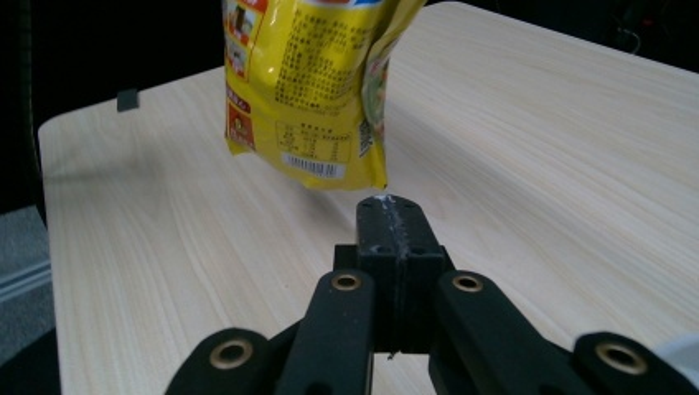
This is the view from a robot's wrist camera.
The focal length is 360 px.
[INFO] distance between the surface at <412, 325> and the surface at <121, 181>: 30 cm
[INFO] the surface at <648, 119> camera distance: 32 cm
[INFO] the surface at <121, 181> range from camera: 30 cm
[INFO] the surface at <363, 208> depth (from camera): 11 cm
[INFO] lens-to-surface at <412, 325> distance: 8 cm
[INFO] line length the surface at <89, 195> to the surface at <648, 119>: 49 cm
[INFO] extra camera distance the surface at <89, 195> compared to the surface at <136, 267>: 5 cm
